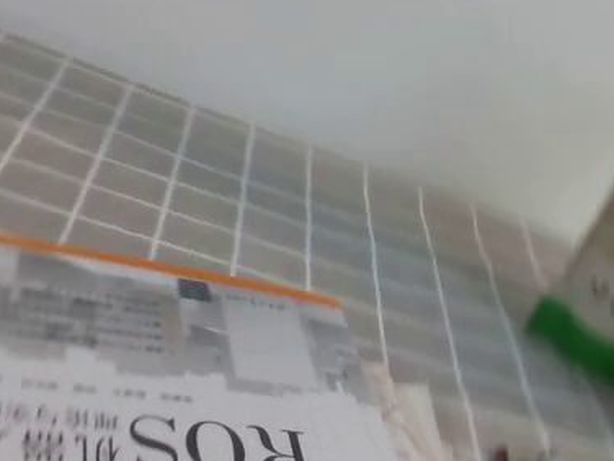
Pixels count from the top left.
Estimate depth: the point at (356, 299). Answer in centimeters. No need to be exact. about 63 cm
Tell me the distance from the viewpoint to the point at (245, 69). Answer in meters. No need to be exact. about 0.79 m
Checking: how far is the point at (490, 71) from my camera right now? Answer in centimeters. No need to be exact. about 78 cm
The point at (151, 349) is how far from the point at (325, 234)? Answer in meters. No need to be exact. about 0.28 m
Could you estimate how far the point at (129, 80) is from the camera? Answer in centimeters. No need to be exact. about 79 cm
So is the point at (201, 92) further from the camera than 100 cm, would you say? no
